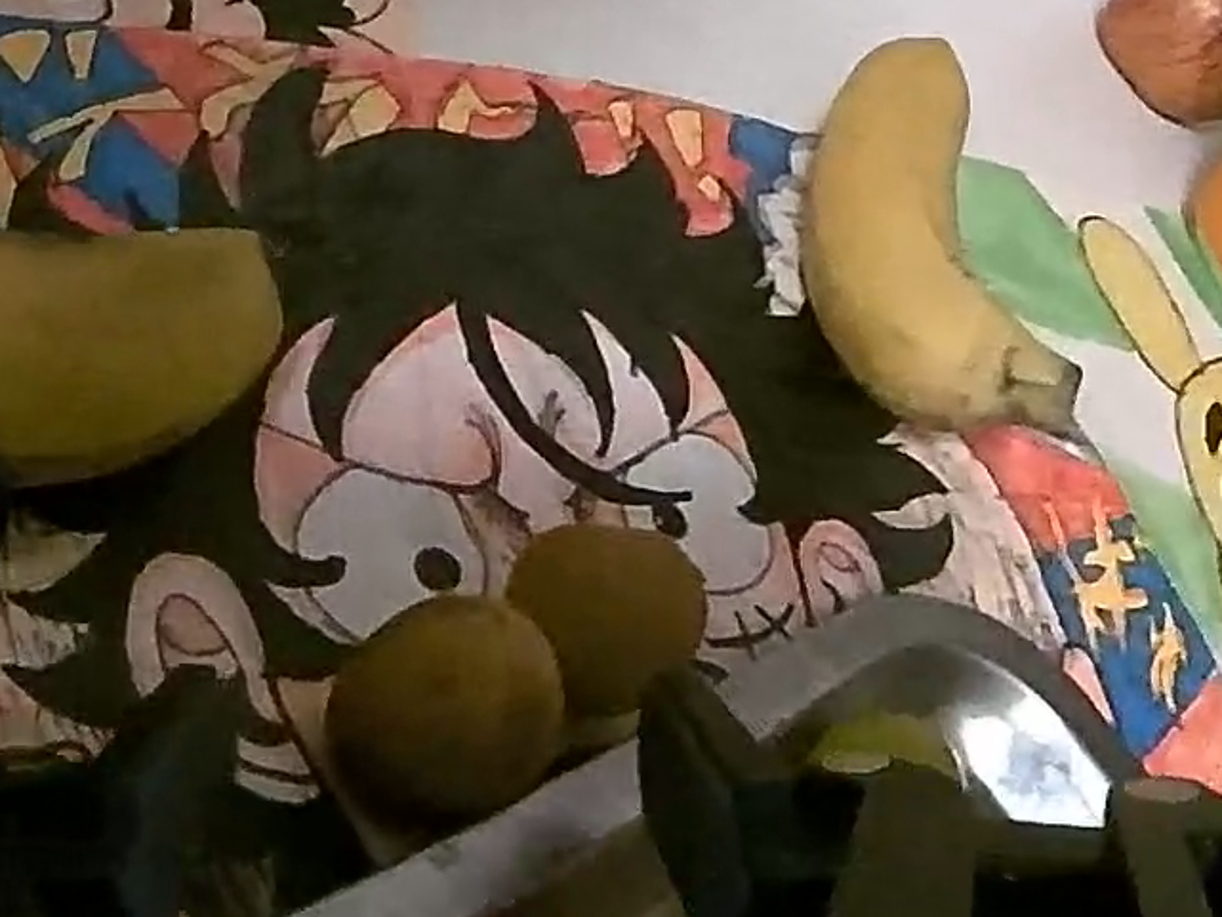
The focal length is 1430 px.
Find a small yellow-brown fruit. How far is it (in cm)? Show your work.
Pixel: (448, 694)
Edge pixels: (337, 775), (553, 654)
Size in pixels = √((553 - 337)² + (775 - 654)²) = 248 px
Real size ≈ 3.1 cm
Distance from the camera = focal length × real size / size in pixels = 1430 × 3.1 / 248 = 17.9 cm
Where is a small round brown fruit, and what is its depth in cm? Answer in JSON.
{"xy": [1190, 31], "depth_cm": 43.2}
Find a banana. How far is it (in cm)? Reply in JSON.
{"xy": [895, 298], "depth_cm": 25.1}
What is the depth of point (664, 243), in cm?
27.1
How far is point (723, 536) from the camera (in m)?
0.229
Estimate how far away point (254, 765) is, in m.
0.170
